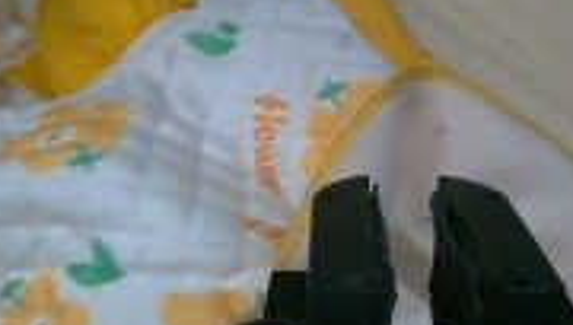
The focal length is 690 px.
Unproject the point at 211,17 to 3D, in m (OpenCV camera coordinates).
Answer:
(-0.020, -0.040, 0.198)

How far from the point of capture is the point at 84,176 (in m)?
0.16

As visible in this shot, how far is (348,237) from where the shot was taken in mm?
77

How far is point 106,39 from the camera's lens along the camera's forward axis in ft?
0.65

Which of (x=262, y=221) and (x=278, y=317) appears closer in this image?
(x=278, y=317)

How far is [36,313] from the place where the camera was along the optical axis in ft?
0.51

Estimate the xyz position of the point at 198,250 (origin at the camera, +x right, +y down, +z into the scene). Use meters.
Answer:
(-0.018, 0.019, 0.149)

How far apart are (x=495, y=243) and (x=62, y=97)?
0.15 m

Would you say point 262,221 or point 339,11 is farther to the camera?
point 339,11

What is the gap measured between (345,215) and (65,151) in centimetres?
10.3

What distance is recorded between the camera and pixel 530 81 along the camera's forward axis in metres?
0.20

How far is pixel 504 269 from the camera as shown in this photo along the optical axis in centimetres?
7.0

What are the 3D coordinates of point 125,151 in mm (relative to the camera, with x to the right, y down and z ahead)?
(-37, -2, 164)

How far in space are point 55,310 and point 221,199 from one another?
0.141 ft

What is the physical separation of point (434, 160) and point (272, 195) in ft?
0.13

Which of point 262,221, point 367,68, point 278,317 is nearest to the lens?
point 278,317

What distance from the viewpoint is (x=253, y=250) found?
0.494 ft

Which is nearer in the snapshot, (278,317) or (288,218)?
(278,317)

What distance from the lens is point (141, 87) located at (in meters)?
0.19

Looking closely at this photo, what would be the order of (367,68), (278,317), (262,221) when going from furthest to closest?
(367,68), (262,221), (278,317)

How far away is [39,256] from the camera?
15.9 cm

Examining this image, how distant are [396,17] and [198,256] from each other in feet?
0.33
